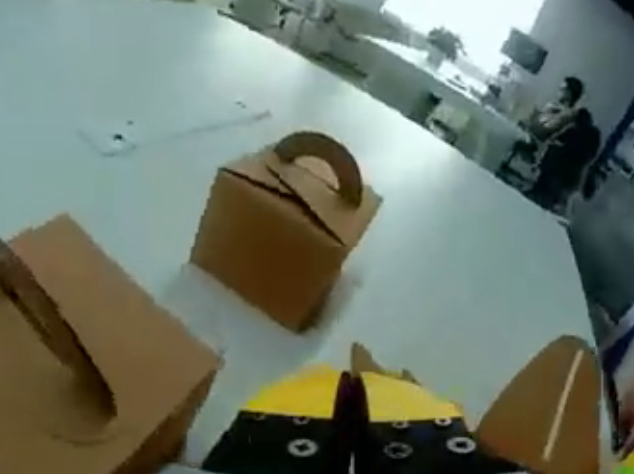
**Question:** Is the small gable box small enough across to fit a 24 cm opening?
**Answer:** Yep

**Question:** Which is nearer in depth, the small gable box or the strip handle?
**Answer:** The strip handle

